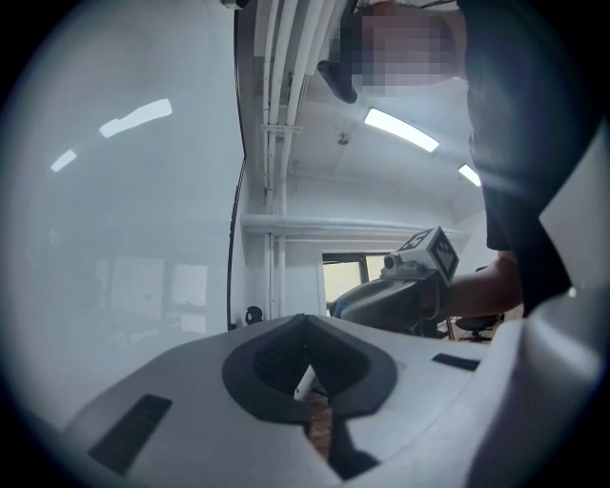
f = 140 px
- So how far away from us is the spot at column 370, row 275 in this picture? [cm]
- 276.1 centimetres
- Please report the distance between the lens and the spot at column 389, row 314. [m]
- 0.140 metres
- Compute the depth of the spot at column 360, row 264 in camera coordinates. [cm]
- 281.1 centimetres
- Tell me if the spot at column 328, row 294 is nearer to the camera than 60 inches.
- No
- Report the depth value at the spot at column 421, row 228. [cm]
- 231.5 centimetres
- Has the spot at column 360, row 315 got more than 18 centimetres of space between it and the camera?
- No
